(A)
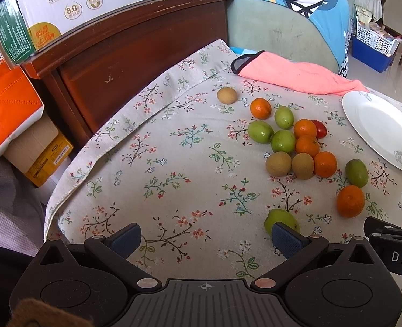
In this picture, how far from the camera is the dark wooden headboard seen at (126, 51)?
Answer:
About 27.5 centimeters
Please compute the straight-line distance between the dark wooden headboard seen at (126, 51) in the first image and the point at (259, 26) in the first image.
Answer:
About 35.8 centimeters
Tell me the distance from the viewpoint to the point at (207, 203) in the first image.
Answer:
About 20.8 centimeters
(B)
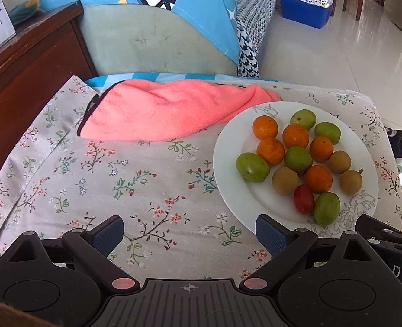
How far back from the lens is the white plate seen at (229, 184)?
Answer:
About 22.9 centimeters
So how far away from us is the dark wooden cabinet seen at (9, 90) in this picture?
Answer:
About 24.8 centimeters
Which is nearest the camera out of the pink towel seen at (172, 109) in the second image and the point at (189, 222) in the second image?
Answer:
The point at (189, 222) in the second image
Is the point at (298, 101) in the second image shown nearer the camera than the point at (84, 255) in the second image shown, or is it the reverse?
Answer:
The point at (84, 255) in the second image shown
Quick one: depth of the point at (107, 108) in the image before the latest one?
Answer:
About 29.8 centimeters
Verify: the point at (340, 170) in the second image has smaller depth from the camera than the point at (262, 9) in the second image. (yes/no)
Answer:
Yes
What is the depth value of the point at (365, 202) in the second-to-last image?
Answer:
About 17.5 centimeters
